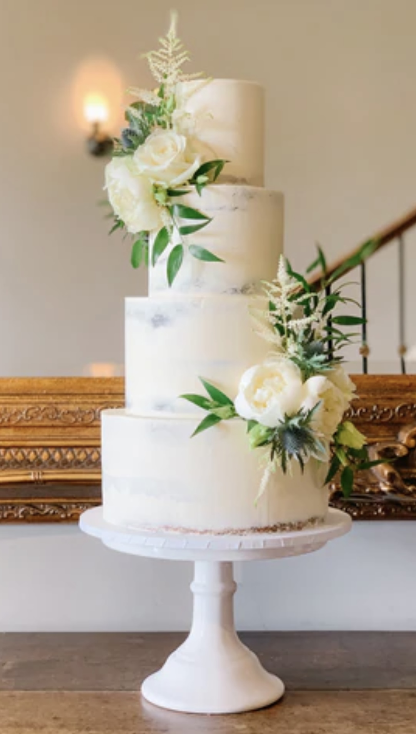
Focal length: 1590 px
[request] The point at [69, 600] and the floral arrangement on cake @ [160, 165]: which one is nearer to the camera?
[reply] The floral arrangement on cake @ [160, 165] is in front.
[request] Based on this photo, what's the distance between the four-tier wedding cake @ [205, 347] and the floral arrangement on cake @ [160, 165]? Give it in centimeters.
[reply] Somewhere around 20.8 centimeters.
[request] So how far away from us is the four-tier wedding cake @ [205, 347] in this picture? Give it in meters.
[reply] Around 1.781 meters.
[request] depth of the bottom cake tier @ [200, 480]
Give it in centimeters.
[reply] Depth: 175.4 centimeters.
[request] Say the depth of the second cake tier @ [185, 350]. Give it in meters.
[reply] Approximately 1.783 meters.
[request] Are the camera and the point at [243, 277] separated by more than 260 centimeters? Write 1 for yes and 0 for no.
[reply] 0
